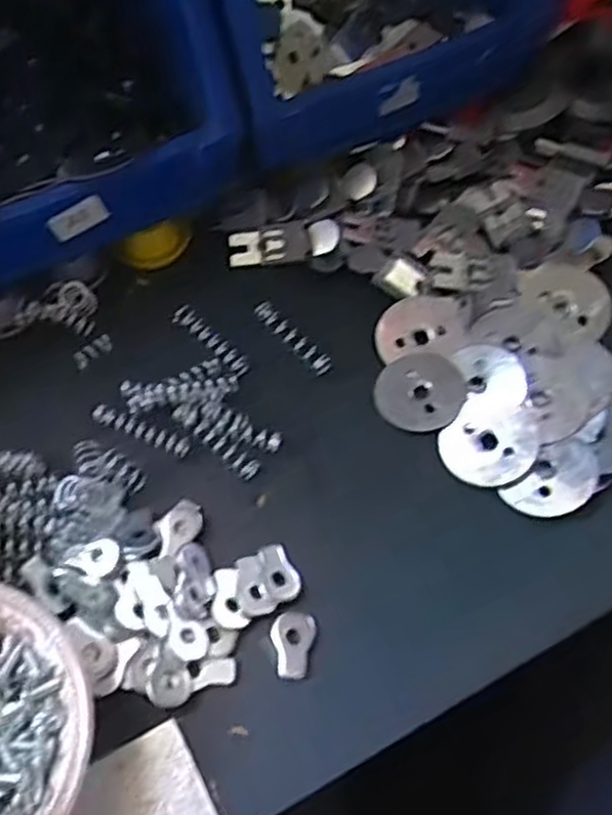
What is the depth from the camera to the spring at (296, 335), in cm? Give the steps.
Edge pixels: (257, 304), (329, 372)
True span across the view ≈ 5.5 cm
Span in the image = √((329 - 257)² + (372 - 304)²) = 99 px
Focal length ≈ 770 px
Depth = focal length · true span / span in the image = 770 · 5.5 / 99 = 42.8 cm
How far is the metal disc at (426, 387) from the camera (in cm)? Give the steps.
Edge pixels: (372, 393), (468, 393)
True span across the view ≈ 5.0 cm
Span in the image = 468 - 372 = 96 px
Depth = focal length · true span / span in the image = 770 · 5.0 / 96 = 40.1 cm
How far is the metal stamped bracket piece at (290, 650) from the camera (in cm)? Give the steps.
Edge pixels: (293, 611), (293, 680)
True span across the view ≈ 3.1 cm
Span in the image = 680 - 611 = 69 px
Depth = focal length · true span / span in the image = 770 · 3.1 / 69 = 34.6 cm
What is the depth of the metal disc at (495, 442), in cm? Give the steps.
Edge pixels: (437, 447), (540, 447)
True span across the view ≈ 5.2 cm
Span in the image = 540 - 437 = 103 px
Depth = focal length · true span / span in the image = 770 · 5.2 / 103 = 38.9 cm
